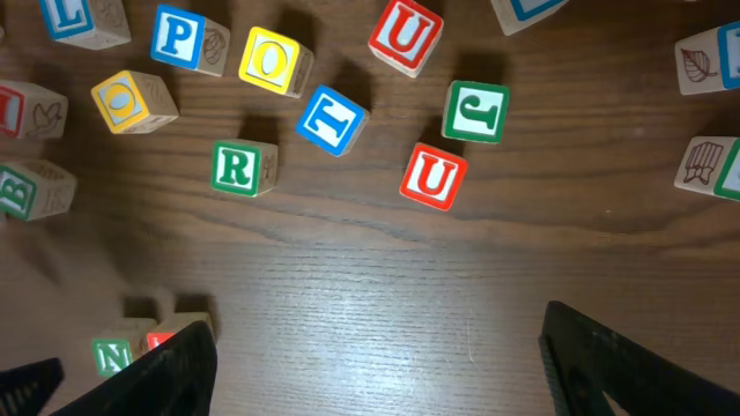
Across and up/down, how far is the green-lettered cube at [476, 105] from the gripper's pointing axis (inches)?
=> 2.3 in to the right / 1.5 in up.
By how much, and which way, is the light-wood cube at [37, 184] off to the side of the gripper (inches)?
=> 8.6 in to the left.
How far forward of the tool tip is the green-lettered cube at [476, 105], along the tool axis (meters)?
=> 0.131 m.
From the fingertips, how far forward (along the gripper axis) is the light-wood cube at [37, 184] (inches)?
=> 6.1 in.
